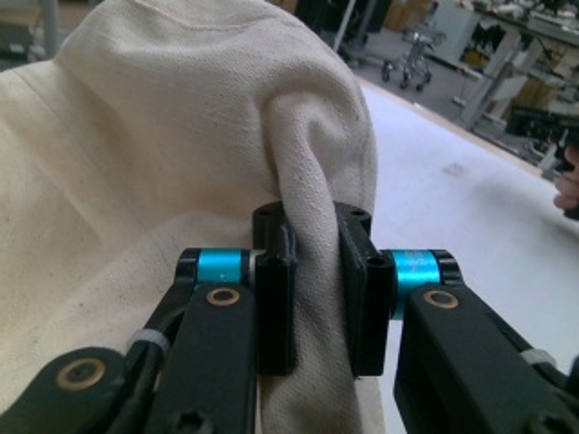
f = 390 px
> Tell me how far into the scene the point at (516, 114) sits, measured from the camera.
42.0cm
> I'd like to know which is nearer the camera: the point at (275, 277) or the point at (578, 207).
the point at (275, 277)
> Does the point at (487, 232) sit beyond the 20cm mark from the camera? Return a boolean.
true
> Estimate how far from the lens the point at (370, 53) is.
413.2cm
